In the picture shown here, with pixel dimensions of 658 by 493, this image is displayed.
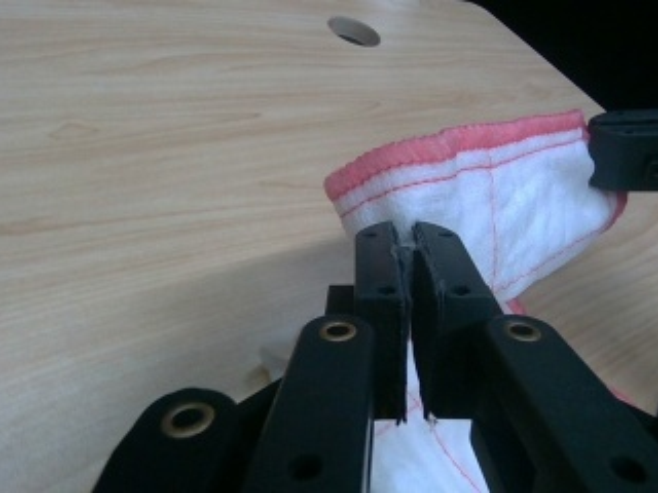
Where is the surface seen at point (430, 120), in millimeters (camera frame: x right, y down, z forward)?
(79, -98, 342)

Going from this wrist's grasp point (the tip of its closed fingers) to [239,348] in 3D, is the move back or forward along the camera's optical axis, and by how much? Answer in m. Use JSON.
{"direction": "forward", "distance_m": 0.073}

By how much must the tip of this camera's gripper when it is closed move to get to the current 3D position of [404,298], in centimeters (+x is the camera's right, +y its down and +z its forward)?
(-0.4, 0.2, -3.2)

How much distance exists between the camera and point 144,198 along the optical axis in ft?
0.725

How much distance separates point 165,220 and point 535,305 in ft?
0.663

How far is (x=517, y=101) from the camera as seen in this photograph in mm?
409

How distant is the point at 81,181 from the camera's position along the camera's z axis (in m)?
0.217

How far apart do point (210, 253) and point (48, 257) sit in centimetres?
6.3

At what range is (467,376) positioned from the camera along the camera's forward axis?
7.7 centimetres

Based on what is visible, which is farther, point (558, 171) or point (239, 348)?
point (239, 348)

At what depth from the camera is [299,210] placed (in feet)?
0.798

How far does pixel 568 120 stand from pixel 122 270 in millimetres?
186

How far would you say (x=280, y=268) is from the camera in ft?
0.709

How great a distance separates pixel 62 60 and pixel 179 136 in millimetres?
86

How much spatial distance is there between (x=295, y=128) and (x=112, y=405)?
19.0 centimetres

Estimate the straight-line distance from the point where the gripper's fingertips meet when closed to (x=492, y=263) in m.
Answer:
0.039

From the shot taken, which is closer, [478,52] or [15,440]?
[15,440]

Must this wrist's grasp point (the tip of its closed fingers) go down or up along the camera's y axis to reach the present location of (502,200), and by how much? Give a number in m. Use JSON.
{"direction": "up", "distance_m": 0.022}

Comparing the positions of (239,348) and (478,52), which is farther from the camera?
(478,52)

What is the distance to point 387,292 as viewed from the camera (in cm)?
8.2

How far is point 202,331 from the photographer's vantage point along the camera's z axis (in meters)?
0.186

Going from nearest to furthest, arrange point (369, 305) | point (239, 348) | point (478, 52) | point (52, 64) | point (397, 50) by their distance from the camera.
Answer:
point (369, 305), point (239, 348), point (52, 64), point (397, 50), point (478, 52)

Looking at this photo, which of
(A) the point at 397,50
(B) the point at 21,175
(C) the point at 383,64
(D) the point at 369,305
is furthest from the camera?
(A) the point at 397,50

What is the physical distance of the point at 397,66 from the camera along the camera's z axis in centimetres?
38.2

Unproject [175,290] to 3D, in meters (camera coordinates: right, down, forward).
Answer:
(-0.064, 0.019, 0.195)

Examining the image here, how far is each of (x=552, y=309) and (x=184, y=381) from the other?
19.9 cm

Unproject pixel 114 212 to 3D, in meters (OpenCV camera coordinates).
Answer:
(-0.098, -0.016, 0.211)
